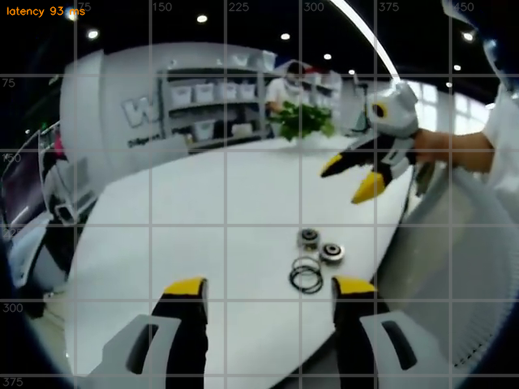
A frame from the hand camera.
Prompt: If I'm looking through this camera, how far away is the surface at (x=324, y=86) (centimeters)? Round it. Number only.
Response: 305

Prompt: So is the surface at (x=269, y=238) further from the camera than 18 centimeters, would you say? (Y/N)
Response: Y.

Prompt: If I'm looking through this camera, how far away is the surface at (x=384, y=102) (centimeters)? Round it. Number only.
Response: 16

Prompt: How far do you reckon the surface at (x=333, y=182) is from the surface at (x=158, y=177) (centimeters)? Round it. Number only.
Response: 78

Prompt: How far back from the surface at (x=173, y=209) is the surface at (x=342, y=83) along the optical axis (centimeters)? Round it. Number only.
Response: 332

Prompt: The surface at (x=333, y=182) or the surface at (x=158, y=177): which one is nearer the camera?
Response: surface at (x=333, y=182)

